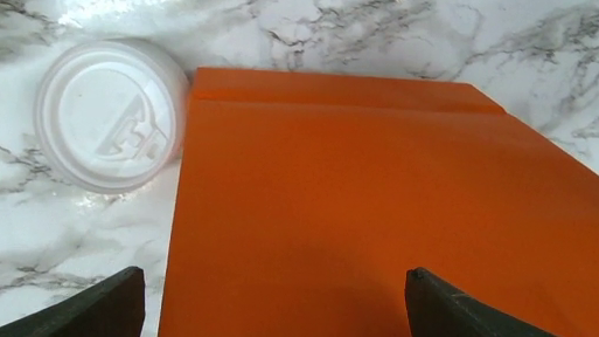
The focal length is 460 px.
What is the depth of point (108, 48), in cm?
28.4
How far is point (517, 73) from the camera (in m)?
0.375
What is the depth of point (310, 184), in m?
0.211
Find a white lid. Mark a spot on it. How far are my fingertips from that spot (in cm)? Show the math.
Where the fingertips would meet: pixel (275, 274), depth: about 14.9 cm
White lid: pixel (111, 98), depth: about 29.9 cm
Forward = object depth - fingertip depth = 29.9 - 14.9 = 15.0 cm
Right of the fingertips: about -11.4 cm
Down from the fingertips: about -9.6 cm
Total distance = sqrt(forward^2 + right^2 + down^2) = sqrt(15.0^2 + (-11.4)^2 + (-9.6)^2) = 21.1 cm
